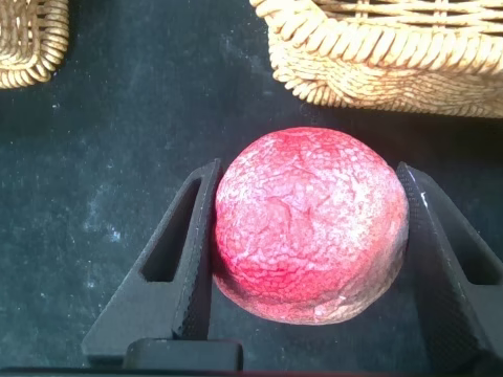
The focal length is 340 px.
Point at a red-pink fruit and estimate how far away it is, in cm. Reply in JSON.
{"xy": [310, 231], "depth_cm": 9.2}
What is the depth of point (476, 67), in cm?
8.2
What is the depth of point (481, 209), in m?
0.147
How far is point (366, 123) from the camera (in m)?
0.148
